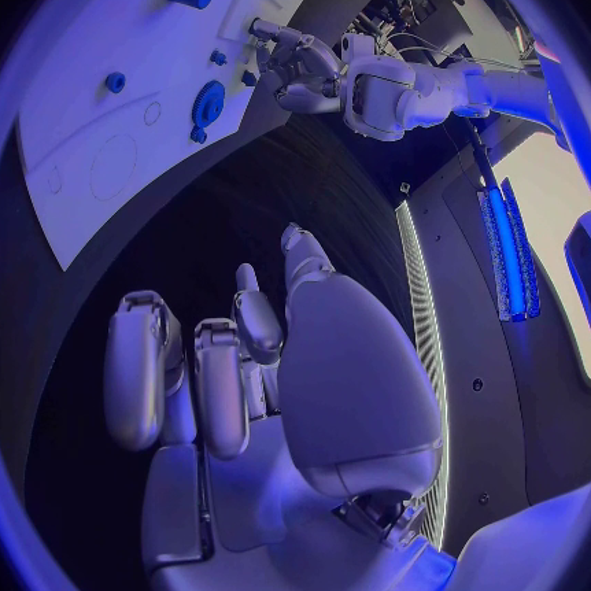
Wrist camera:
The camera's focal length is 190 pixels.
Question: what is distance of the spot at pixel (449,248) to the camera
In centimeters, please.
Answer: 140.0

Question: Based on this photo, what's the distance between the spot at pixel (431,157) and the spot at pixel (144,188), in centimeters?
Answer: 297.4

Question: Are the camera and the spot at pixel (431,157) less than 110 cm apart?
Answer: no

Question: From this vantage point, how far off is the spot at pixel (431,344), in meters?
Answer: 1.224

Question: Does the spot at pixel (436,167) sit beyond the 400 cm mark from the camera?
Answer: no

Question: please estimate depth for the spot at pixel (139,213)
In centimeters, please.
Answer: 22.9

